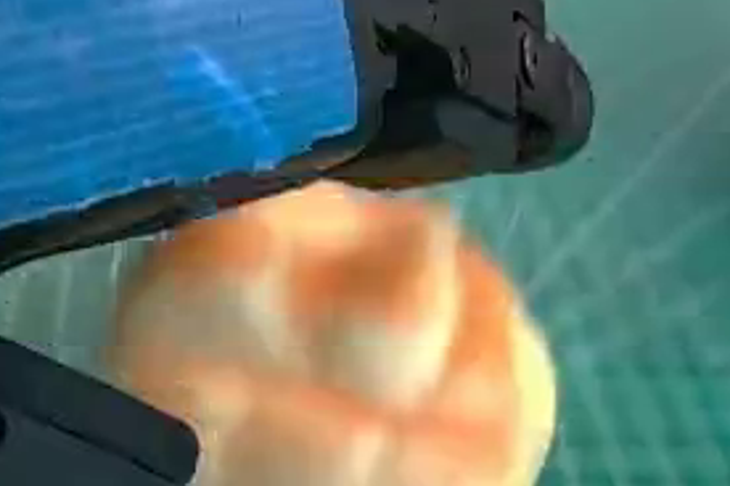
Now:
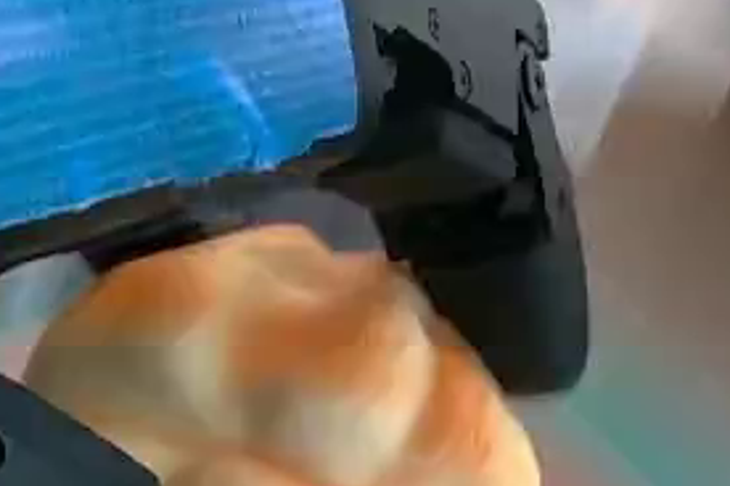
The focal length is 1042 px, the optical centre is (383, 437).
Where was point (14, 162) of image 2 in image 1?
on the gripper
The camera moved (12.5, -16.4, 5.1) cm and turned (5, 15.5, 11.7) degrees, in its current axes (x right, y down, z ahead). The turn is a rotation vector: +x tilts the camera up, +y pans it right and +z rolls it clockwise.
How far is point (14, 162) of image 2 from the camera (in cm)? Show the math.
Match in image 1: it moves with the camera, so can't triangulate
Estimated depth ≈ 6.0 cm
